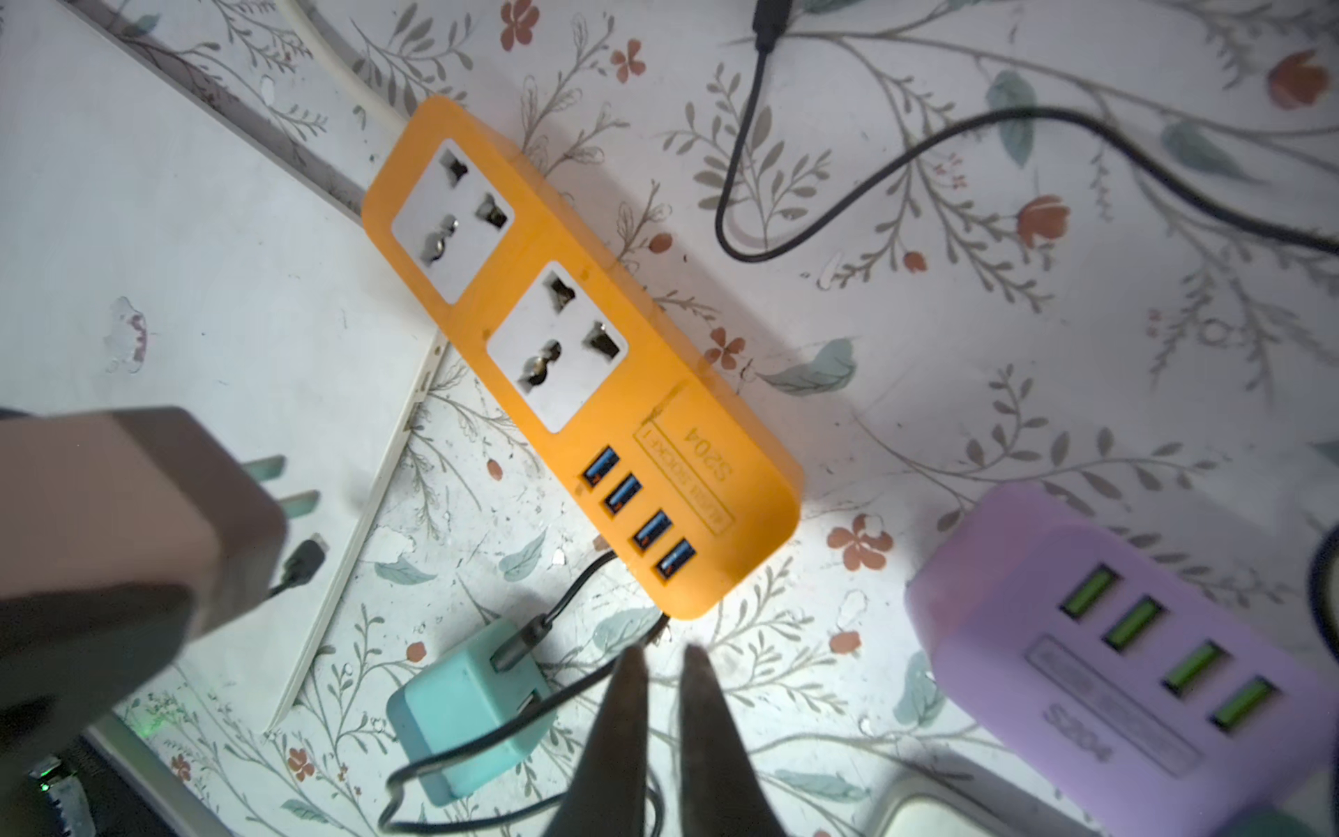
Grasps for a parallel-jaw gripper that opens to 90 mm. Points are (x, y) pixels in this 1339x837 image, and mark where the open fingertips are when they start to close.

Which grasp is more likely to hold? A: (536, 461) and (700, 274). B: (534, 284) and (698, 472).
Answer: A

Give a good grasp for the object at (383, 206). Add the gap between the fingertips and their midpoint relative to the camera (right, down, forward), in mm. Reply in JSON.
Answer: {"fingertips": [[519, 456], [665, 217]], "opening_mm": 90, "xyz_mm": [-25, -20, 155]}

